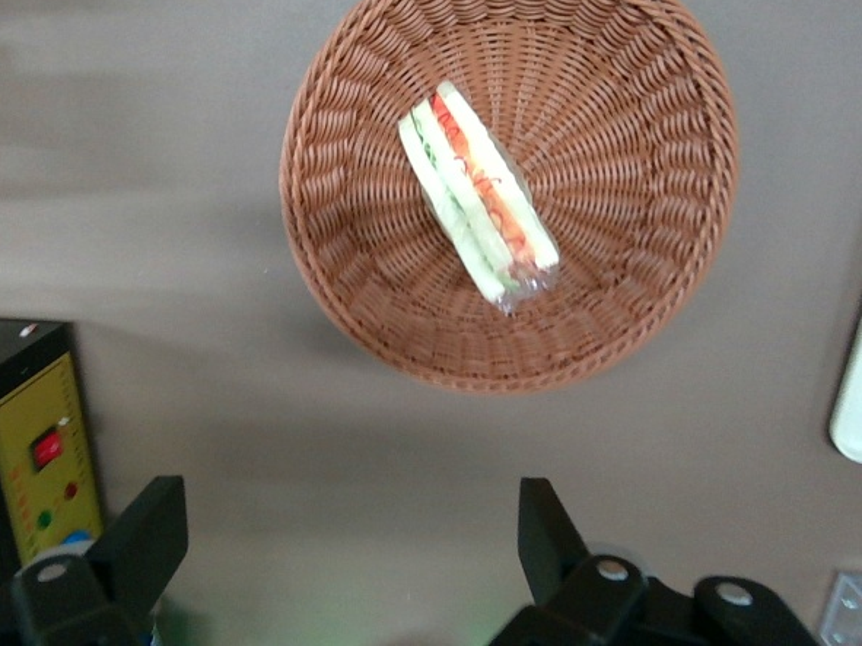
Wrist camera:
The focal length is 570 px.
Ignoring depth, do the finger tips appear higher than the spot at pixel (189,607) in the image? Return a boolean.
true
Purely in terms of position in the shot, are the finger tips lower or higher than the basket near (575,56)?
lower
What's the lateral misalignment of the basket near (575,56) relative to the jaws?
13.1cm right
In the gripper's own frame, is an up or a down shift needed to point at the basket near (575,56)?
up
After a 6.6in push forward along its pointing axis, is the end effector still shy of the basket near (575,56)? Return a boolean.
true
